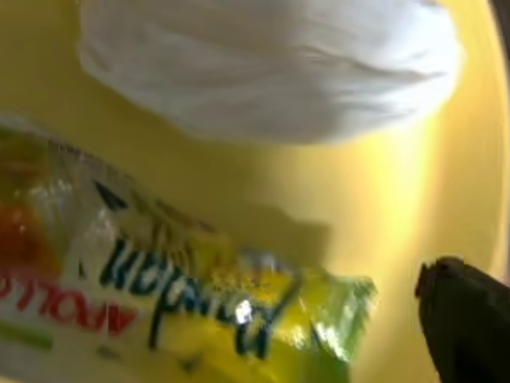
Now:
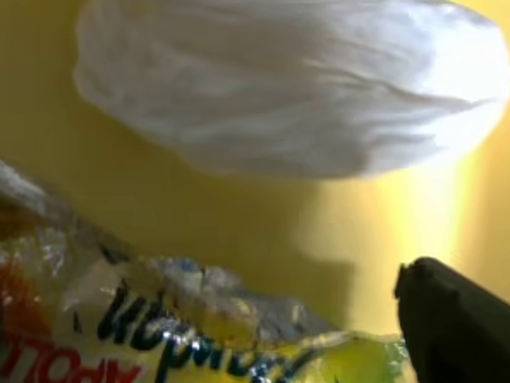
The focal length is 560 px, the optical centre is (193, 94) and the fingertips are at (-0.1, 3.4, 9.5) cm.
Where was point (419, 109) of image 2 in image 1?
[379, 81]
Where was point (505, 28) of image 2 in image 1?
[455, 9]
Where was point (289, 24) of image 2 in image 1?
[263, 7]
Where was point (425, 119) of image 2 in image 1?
[385, 90]
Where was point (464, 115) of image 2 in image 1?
[419, 87]
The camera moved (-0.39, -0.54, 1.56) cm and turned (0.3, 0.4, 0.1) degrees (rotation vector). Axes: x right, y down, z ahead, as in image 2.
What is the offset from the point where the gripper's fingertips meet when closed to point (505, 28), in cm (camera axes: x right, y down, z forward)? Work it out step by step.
Match in image 1: (455, 9)
Lens distortion: small
Corrected for the turn = (455, 9) rotated by (-0.3, -0.4, -0.1) degrees = (450, 12)
Parallax in x = 450 − 505 = -55 px
Pixels from centre = 450 − 193 = 257 px
Depth = (focal length × move right − pixels from centre × move ahead) / parallax = (560 × (-0.39) − 257 × 1.56) / (-55) = (-218.4 − 400.92) / (-55) = -619.32 / (-55) = 11.3 cm
Right of the camera = (x − centre x) × depth / focal length = (505 − 193) × 11.3 / 560 = 6.3 cm
Down from the camera = (y − centre y) × depth / focal length = (28 − 94) × 11.3 / 560 = -1.3 cm
Offset = (right, down, depth) − fingertips = (6.3, -1.3, 11.3) − (-0.1, 3.4, 9.5) = (6.4, -4.7, 1.8) cm
Between the fingers? no
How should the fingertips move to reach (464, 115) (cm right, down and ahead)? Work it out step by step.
Match in image 1: (419, 87)
Lens distortion: small
Corrected for the turn = (419, 87) rotated by (-0.3, -0.4, -0.1) degrees = (414, 90)
Parallax in x = 414 − 464 = -50 px
Pixels from centre = 414 − 193 = 221 px
Depth = (focal length × move right − pixels from centre × move ahead) / parallax = (560 × (-0.39) − 221 × 1.56) / (-50) = (-218.4 − 344.76) / (-50) = -563.16 / (-50) = 11.3 cm
Right of the camera = (x − centre x) × depth / focal length = (464 − 193) × 11.3 / 560 = 5.5 cm
Down from the camera = (y − centre y) × depth / focal length = (115 − 94) × 11.3 / 560 = 0.4 cm
Offset = (right, down, depth) − fingertips = (5.5, 0.4, 11.3) − (-0.1, 3.4, 9.5) = (5.6, -3.0, 1.8) cm
Between the fingers? no
